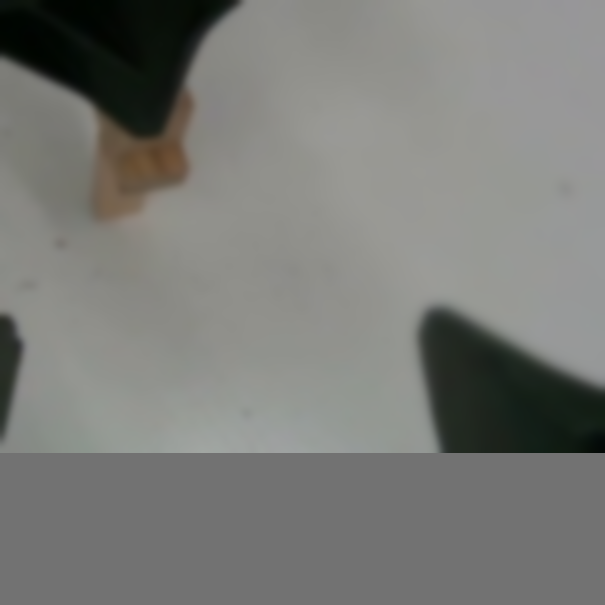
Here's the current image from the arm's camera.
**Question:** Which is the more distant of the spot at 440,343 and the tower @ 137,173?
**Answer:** Looking at the spot at 440,343 and the tower @ 137,173, the one further back is the tower @ 137,173.

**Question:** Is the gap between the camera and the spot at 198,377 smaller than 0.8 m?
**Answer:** Yes

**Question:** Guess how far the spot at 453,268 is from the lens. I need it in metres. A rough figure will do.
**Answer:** Relative to the camera, the spot at 453,268 sits at a depth of 0.43 m.

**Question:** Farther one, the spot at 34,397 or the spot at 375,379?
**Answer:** Looking at the spot at 34,397 and the spot at 375,379, the one further back is the spot at 375,379.

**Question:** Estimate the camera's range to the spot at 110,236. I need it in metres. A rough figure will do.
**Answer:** The spot at 110,236 has a depth from the camera of 0.37 m.

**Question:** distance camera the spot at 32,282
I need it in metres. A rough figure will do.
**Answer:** The spot at 32,282 has a depth from the camera of 0.34 m.

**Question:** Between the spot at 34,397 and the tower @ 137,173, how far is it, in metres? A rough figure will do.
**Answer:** The 3D distance between the tower @ 137,173 and the spot at 34,397 comes to 0.12 m.

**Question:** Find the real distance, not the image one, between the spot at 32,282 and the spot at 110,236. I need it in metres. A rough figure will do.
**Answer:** A string stretched from the spot at 32,282 to the spot at 110,236 would measure 0.05 m.

